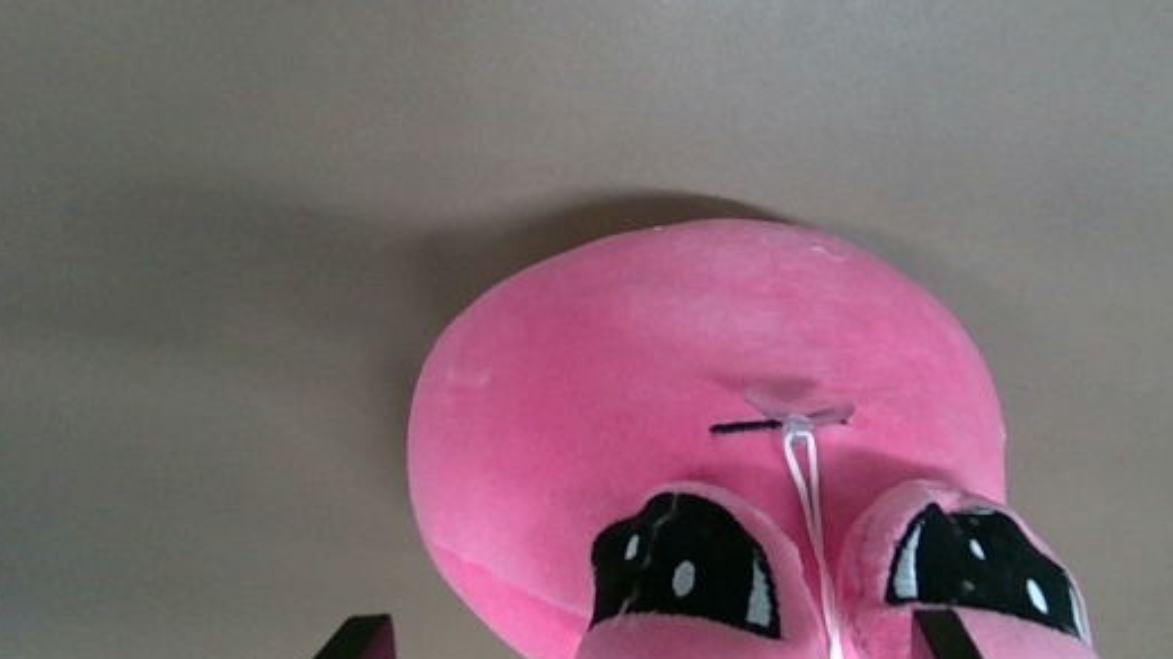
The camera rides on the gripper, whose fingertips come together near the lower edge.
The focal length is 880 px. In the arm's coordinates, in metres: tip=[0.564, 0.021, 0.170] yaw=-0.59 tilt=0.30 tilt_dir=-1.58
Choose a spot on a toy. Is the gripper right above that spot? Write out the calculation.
Toy: at (704, 443)
Spot straight below the gripper: (656, 628)
Gap right in the image: about 0.017 m
Gap up in the image: about 0.013 m
Image right, in the arm's axes = (cos(yaw), sin(yaw)) = (cos(-0.59), sin(-0.59)) = (0.831, -0.556)
Image up, in the arm's axes = (-sin(yaw), cos(yaw)) = (0.556, 0.831)
Move = gap right * image right + gap up * image up = 0.017 * (0.831, -0.556) + 0.013 * (0.556, 0.831) = (0.021, 0.001) m
Goal = tip + move = (0.564, 0.021) + (0.021, 0.001) = (0.585, 0.022) m
Length of the move = sqrt(0.021^2 + 0.001^2) = 0.021 m
Lined up (within 0.02 m)? 0.021 >= 0.02, so no
